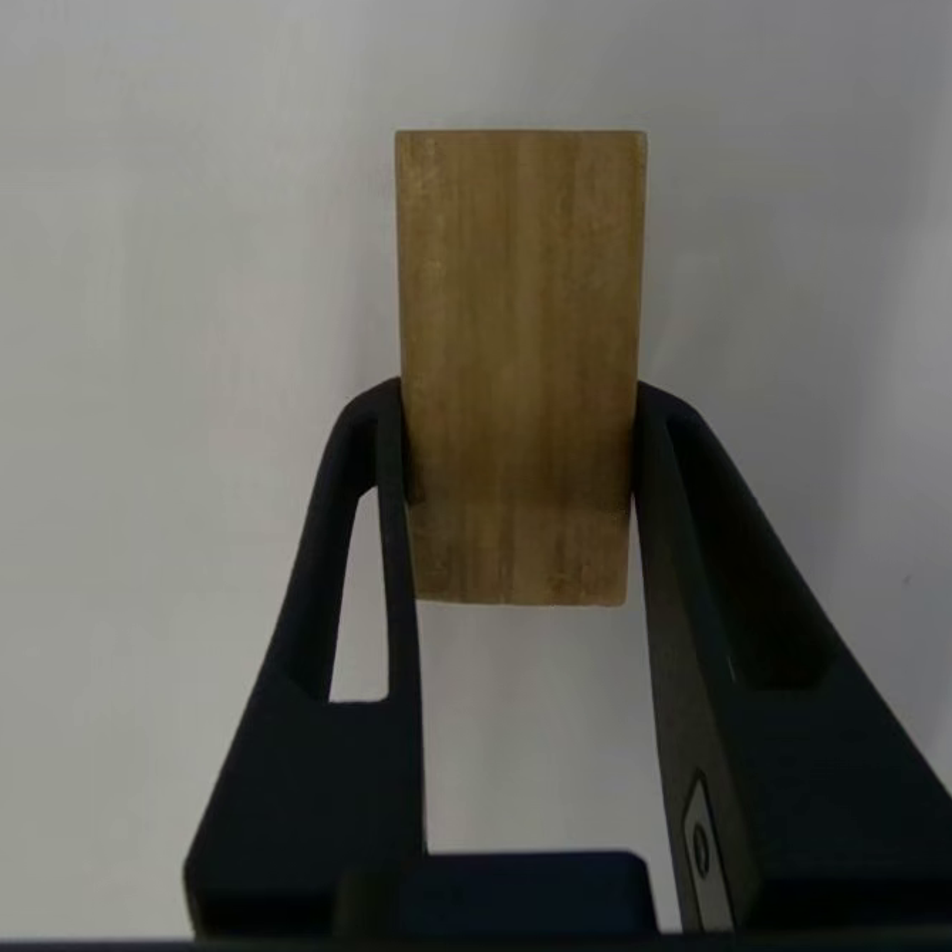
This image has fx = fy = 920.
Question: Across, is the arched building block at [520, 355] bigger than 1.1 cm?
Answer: yes

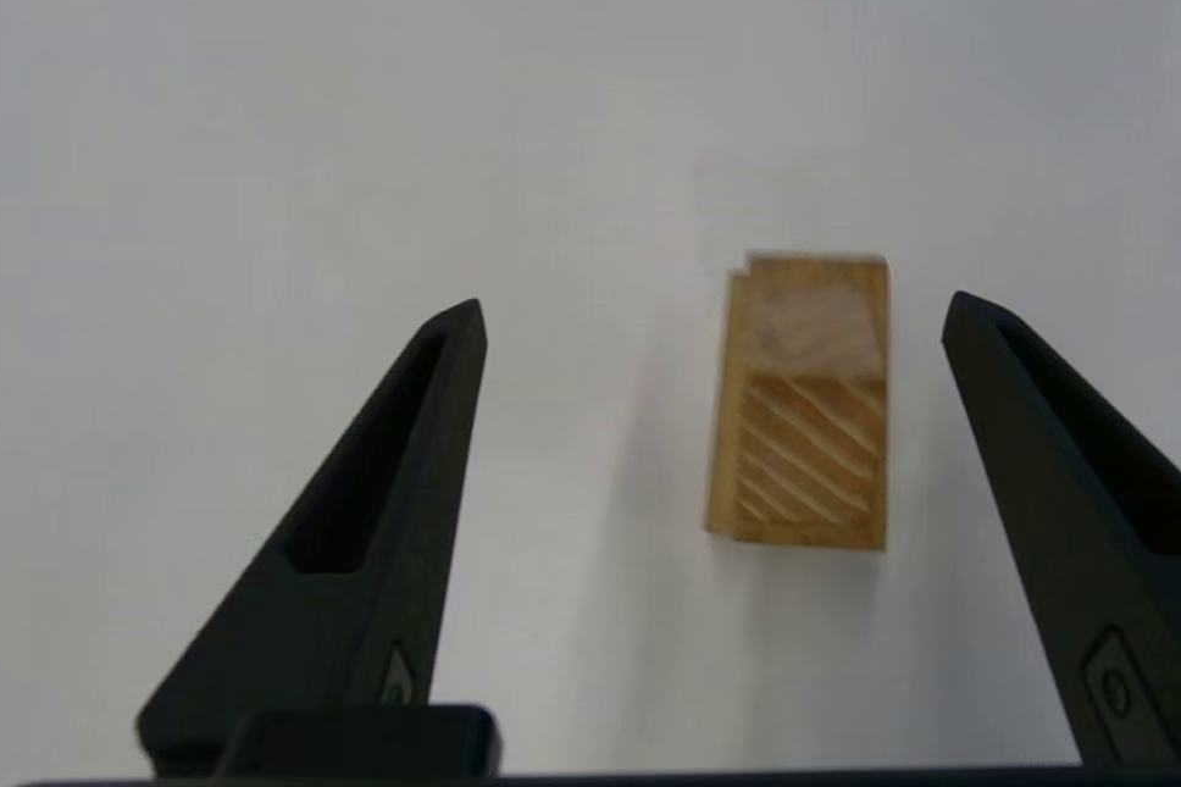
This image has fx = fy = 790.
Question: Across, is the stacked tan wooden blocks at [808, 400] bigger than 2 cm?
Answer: yes

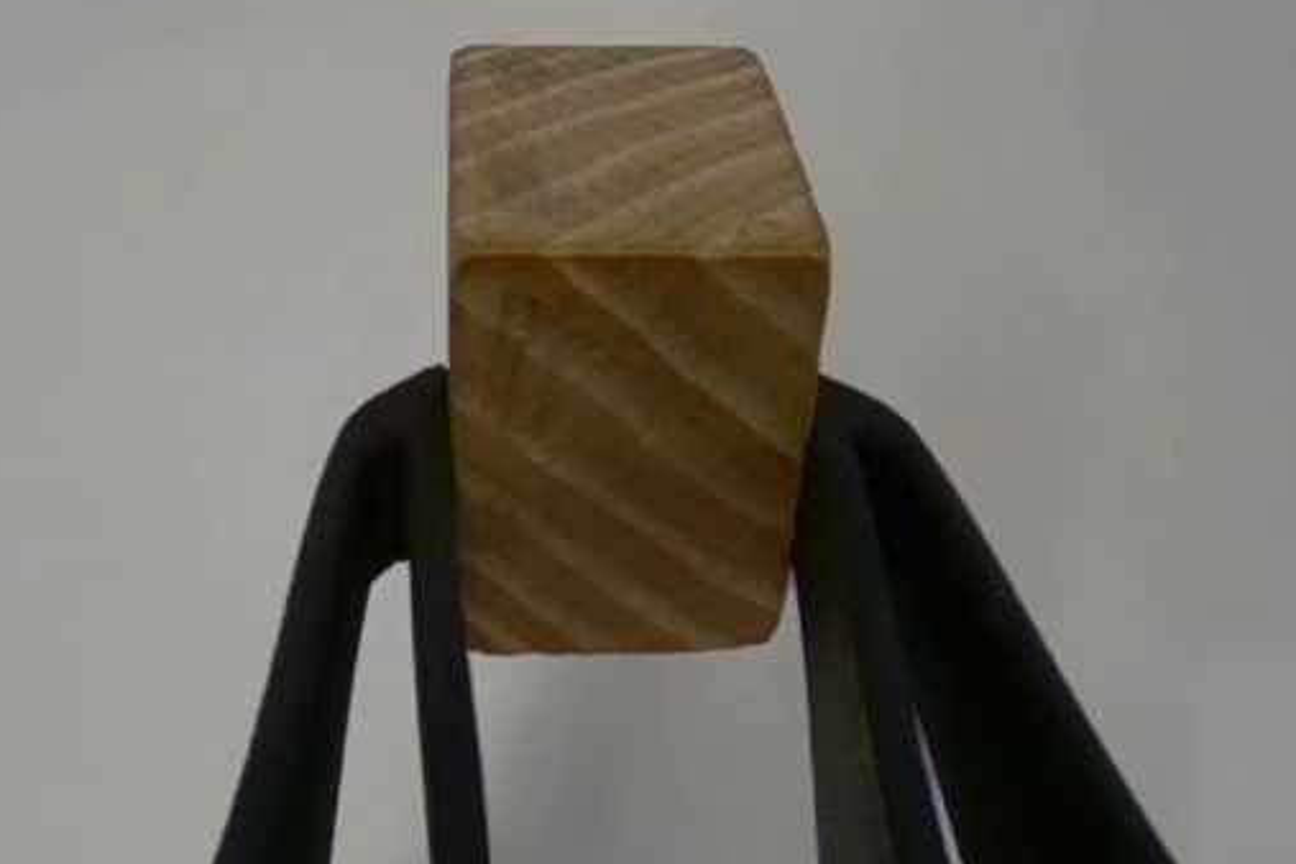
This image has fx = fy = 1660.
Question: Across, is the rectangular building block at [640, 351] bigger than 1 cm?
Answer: yes

